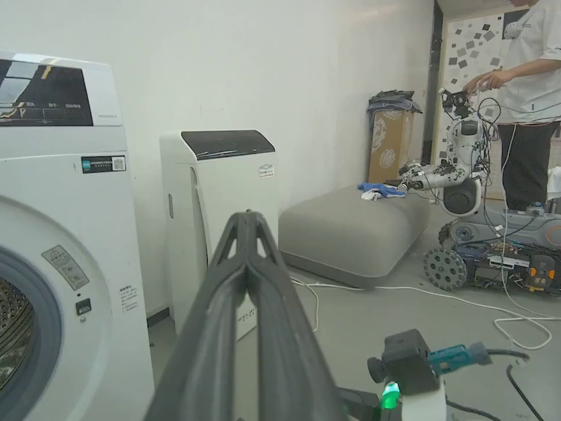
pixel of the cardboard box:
x=390, y=140
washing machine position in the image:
x=103, y=204
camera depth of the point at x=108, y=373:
463mm
